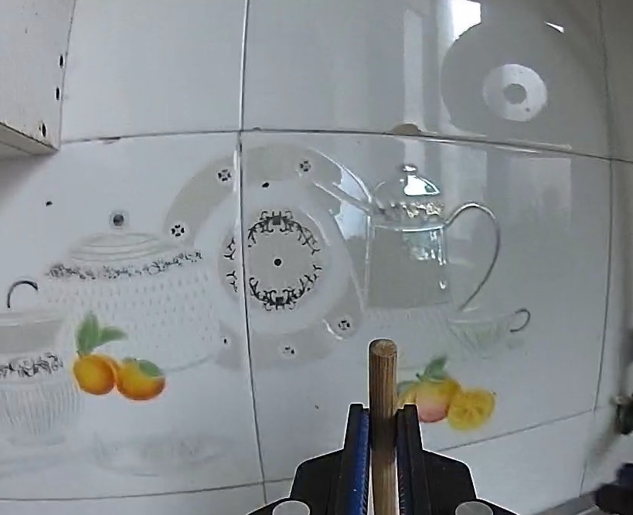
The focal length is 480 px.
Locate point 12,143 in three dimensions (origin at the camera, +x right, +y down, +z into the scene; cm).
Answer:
(-17.1, -6.6, 22.1)

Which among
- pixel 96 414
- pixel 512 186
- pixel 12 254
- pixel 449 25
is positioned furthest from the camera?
pixel 512 186

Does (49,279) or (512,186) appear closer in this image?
(49,279)

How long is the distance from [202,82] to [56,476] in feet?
0.975

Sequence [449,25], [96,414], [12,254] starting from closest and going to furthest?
[12,254] < [96,414] < [449,25]

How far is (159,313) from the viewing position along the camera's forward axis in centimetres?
30.2

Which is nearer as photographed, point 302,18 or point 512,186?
point 302,18

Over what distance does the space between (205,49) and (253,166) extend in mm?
88

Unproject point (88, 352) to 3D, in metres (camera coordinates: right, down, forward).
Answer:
(-0.156, 0.060, 0.292)

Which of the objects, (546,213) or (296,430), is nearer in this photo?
(296,430)

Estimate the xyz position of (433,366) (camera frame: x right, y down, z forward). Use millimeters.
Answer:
(90, 84, 353)

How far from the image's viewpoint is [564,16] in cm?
35.6

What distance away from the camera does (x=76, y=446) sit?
0.960 ft

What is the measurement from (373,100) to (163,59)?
148mm

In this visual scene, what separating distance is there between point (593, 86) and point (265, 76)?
0.298m

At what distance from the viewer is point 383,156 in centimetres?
32.9

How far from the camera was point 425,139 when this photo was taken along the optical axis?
13.20 inches

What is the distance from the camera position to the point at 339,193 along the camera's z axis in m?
0.324

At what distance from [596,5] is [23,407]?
0.602 metres

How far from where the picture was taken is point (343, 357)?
335 mm

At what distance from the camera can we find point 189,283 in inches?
12.02

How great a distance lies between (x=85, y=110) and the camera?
0.912ft

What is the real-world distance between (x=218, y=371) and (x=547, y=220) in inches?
11.33
